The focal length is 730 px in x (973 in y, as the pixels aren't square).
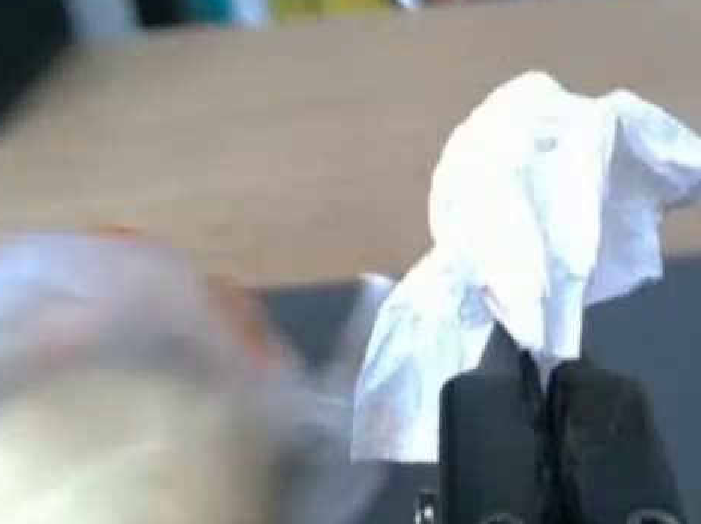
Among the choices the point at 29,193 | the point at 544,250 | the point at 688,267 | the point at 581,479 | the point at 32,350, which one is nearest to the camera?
the point at 581,479

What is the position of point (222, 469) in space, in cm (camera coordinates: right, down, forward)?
(-2.8, 3.5, 17.0)

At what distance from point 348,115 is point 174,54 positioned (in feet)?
0.486

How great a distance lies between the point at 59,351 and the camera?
0.159 m

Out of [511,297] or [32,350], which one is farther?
[32,350]

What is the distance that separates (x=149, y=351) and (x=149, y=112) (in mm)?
271

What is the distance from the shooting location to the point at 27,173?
392mm

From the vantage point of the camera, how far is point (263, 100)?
1.348 ft

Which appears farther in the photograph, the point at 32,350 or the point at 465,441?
the point at 32,350

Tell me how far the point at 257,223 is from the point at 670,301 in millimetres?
170

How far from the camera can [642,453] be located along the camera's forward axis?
102mm

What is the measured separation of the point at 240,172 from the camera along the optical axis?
1.169 feet

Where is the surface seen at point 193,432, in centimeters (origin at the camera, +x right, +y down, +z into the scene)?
(-3.4, 2.9, 16.7)

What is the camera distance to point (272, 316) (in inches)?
10.61

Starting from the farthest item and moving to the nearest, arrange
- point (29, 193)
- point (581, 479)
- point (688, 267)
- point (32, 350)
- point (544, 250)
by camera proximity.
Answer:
point (29, 193), point (688, 267), point (32, 350), point (544, 250), point (581, 479)

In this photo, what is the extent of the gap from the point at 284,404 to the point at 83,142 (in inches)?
10.13

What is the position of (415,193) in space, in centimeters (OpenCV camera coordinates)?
(2.9, -2.2, 31.8)

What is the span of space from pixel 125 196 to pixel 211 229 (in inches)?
2.23

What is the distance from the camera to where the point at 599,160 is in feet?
0.421

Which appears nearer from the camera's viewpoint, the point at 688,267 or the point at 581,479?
the point at 581,479

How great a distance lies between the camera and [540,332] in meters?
0.124

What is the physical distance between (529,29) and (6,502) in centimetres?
35.3

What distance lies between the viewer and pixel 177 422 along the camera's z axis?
16.5 cm
